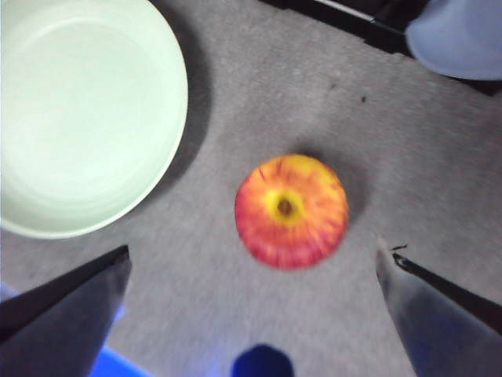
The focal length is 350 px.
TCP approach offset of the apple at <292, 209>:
7.1 centimeters
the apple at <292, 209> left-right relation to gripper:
Right
